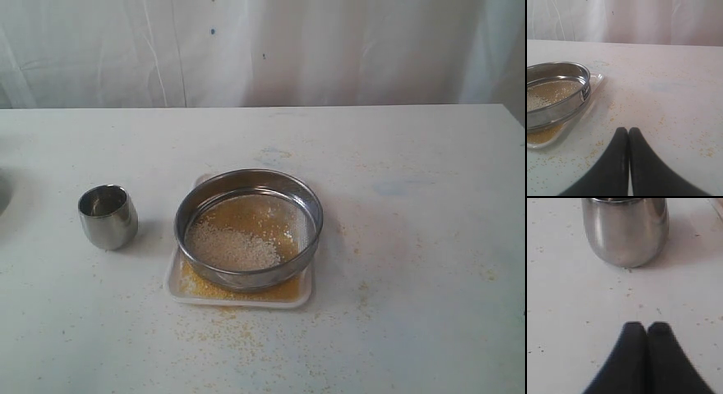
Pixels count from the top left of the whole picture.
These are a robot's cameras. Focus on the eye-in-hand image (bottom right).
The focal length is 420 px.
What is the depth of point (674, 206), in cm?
44.6
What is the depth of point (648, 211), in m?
0.329
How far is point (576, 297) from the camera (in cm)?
34.7
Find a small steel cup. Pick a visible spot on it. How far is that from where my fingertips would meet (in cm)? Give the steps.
Where the fingertips would meet: at (646, 352), depth ≈ 12.0 cm
Small steel cup: at (623, 212), depth ≈ 32.1 cm
Forward = object depth − fingertip depth = 32.1 − 12.0 = 20.1 cm
Right of the fingertips ≈ -1.5 cm
Down from the fingertips ≈ -5.4 cm
Distance = √(forward² + right² + down²) = √(20.1² + (-1.5)² + (-5.4)²) = 20.9 cm
